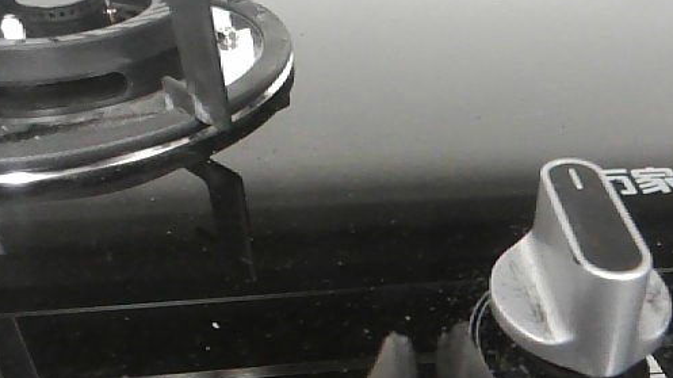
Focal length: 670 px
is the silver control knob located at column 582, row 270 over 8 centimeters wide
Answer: nope
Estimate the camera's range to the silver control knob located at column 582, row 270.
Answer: 14.0 centimeters
